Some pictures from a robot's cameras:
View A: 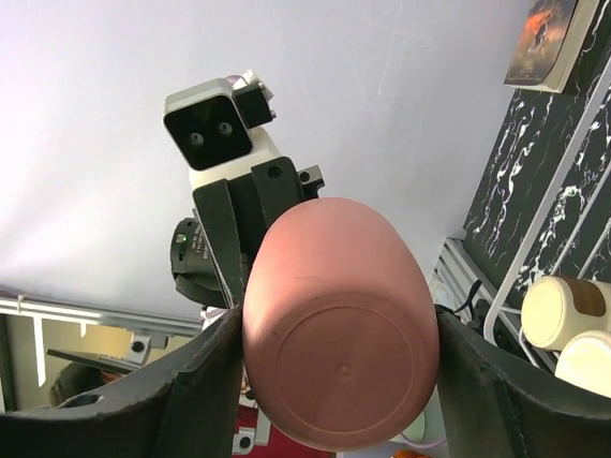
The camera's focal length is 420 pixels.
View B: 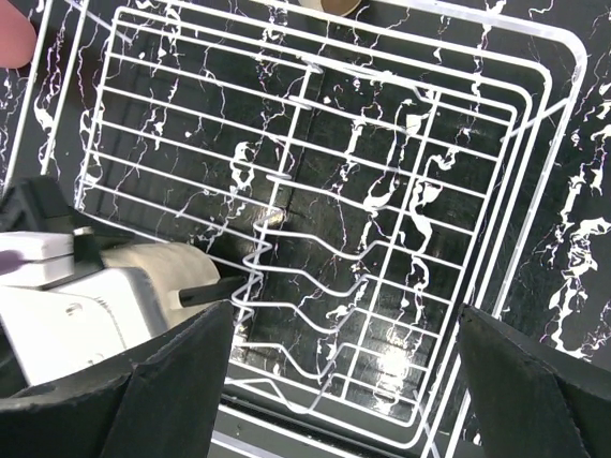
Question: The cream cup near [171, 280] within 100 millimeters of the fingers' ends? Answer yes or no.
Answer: no

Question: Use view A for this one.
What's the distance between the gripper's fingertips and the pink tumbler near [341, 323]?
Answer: approx. 42 millimeters

